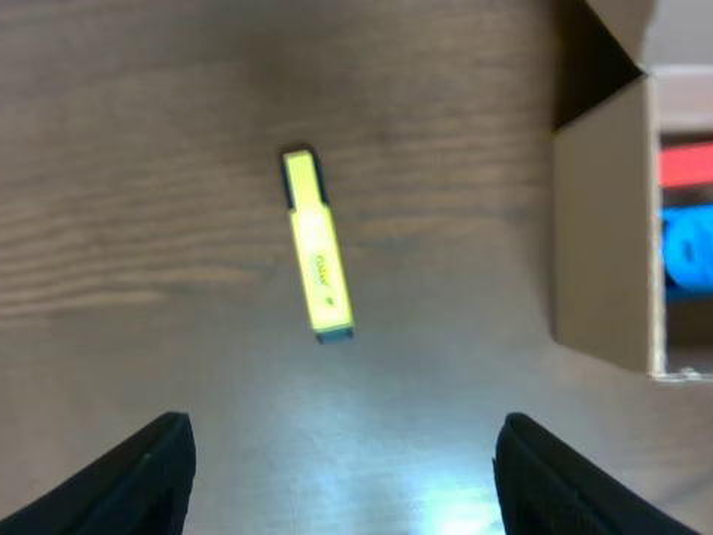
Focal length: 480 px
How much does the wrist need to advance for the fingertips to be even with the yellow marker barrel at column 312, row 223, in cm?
Around 20.5 cm forward.
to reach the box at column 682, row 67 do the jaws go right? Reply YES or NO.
YES
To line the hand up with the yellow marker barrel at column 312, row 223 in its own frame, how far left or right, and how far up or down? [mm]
It's 16 mm to the left and 33 mm down.
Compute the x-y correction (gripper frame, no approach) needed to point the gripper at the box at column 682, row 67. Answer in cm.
Aligning the claw with the box at column 682, row 67 in the gripper frame takes 15.1 cm to the right and 5.9 cm up.
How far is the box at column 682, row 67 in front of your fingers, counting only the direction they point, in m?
0.157 m from the fingertips.
